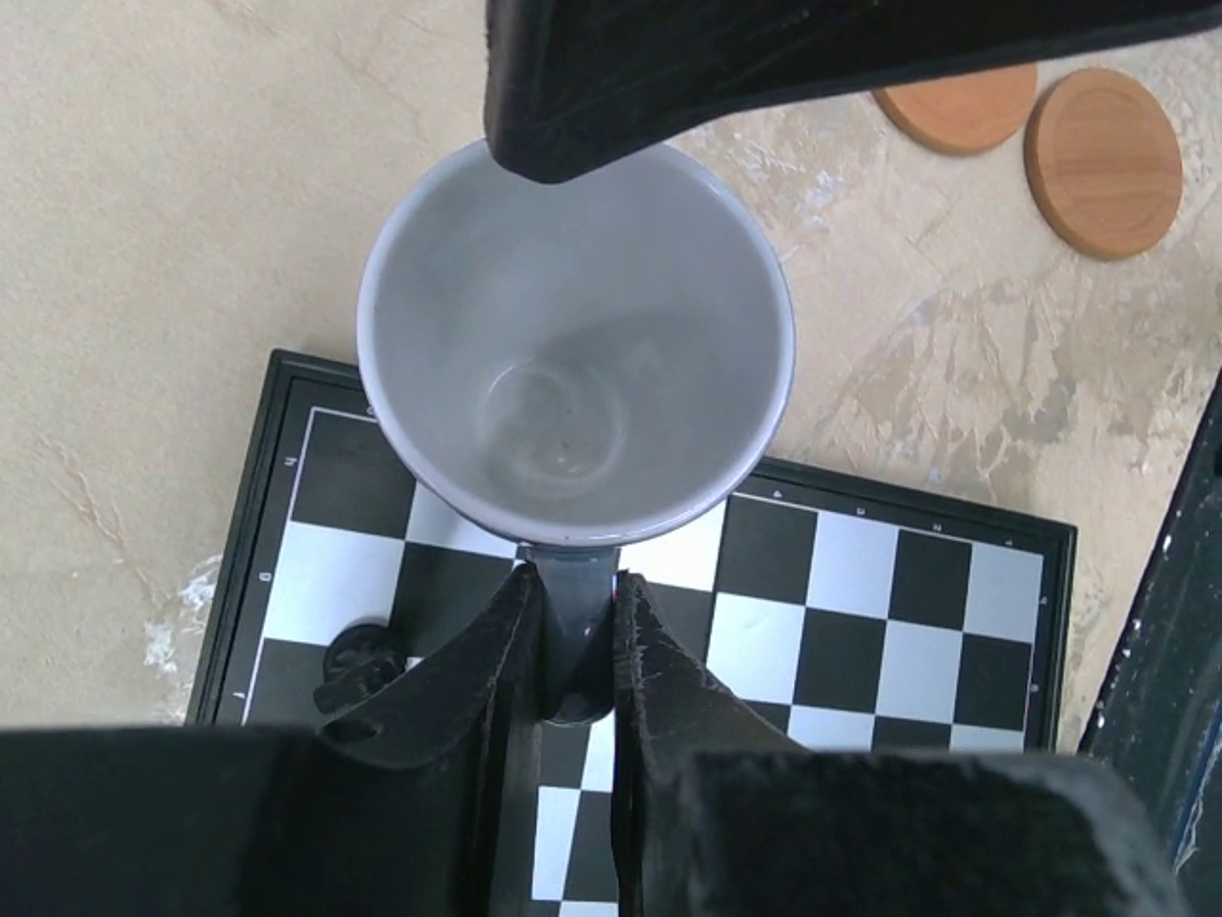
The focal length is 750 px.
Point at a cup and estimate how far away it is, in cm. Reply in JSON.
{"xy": [575, 344], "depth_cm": 16.6}
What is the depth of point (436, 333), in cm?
13.5
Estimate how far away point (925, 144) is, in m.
0.33
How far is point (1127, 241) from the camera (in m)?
0.35
